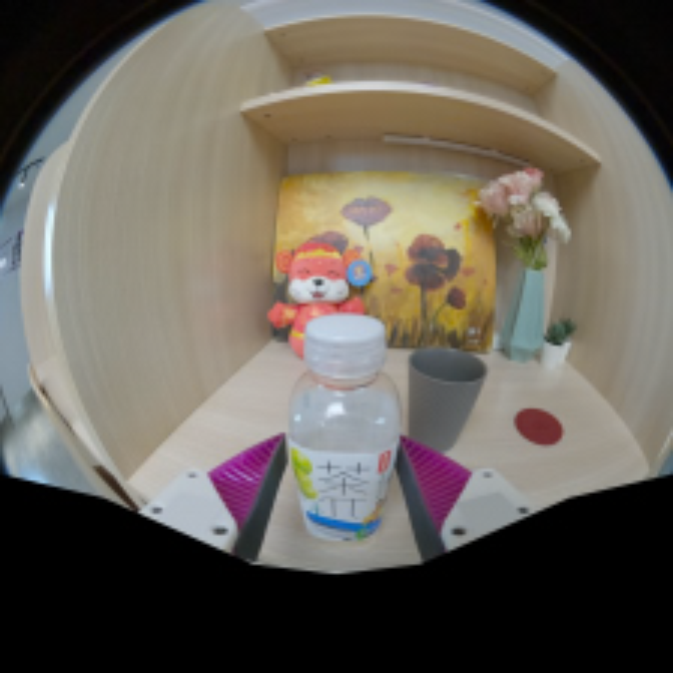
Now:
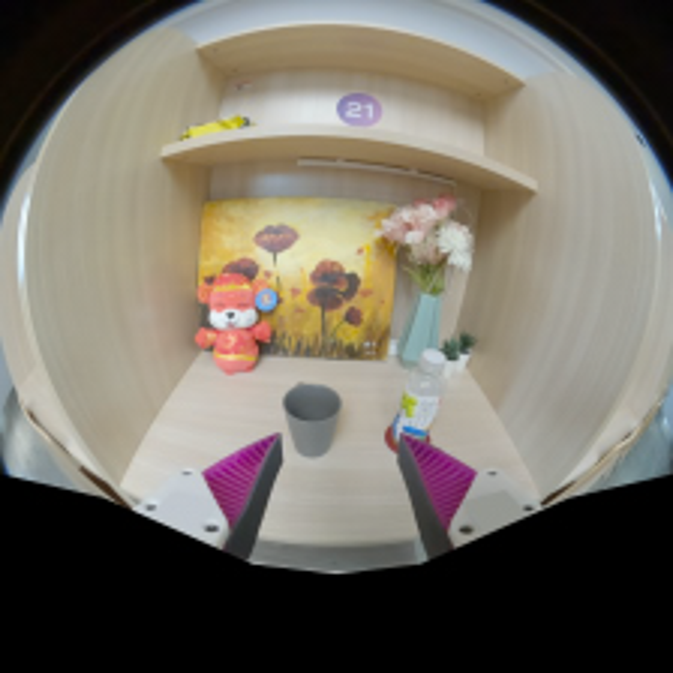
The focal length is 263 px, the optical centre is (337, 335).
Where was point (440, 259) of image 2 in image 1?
[540, 231]
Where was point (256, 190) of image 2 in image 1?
[340, 167]
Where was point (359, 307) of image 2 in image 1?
[461, 288]
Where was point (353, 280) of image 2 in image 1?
[453, 257]
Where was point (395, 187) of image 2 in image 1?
[479, 168]
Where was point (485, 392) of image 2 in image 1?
[589, 380]
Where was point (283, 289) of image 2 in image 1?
[377, 266]
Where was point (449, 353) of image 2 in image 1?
[555, 338]
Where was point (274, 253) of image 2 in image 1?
[365, 227]
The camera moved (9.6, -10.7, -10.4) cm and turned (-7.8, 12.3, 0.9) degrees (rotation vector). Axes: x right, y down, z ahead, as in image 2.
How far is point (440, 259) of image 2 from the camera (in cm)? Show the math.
In image 1: (540, 231)
Lens distortion: too large to triangulate
Depth by eye ≈ 53.2 cm
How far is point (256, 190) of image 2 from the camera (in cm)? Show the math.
In image 1: (340, 167)
Lens distortion: too large to triangulate
Depth by eye ≈ 58.1 cm
